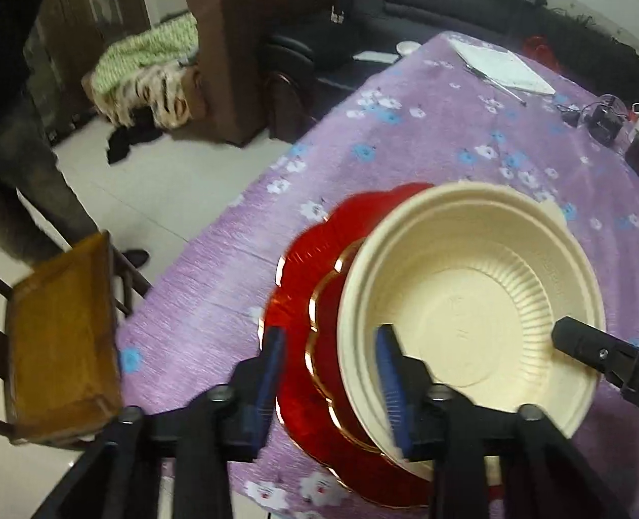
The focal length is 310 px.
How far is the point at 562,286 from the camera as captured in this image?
13.5 centimetres

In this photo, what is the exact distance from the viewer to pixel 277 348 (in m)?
0.11

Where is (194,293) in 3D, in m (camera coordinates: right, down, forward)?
(-0.089, 0.024, 0.209)

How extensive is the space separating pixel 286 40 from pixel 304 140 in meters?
1.09

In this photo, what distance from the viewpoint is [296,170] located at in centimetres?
27.1

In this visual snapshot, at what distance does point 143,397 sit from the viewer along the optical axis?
16.9 centimetres

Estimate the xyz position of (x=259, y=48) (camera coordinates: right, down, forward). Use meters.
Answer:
(-0.269, -0.916, 1.117)

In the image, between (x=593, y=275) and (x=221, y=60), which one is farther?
(x=221, y=60)

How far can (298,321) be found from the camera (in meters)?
0.16

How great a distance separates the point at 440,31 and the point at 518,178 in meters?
1.31

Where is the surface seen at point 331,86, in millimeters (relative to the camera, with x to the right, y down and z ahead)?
(41, -680, 1098)

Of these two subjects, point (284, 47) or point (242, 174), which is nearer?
point (284, 47)

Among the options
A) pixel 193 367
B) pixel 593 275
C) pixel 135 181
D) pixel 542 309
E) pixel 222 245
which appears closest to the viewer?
pixel 593 275

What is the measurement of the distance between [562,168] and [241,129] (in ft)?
4.50

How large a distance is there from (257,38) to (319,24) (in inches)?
12.44

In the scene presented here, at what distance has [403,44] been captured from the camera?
117.3 cm

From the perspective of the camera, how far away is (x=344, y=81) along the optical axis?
1.07 m

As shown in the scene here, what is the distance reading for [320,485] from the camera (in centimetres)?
14.2

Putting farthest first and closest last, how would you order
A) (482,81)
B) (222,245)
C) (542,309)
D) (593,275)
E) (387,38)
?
(387,38), (482,81), (222,245), (542,309), (593,275)

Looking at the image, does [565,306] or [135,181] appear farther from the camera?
[135,181]

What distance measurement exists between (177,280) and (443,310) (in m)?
0.18

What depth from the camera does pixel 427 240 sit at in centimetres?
15.0

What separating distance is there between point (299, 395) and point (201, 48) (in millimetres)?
1381
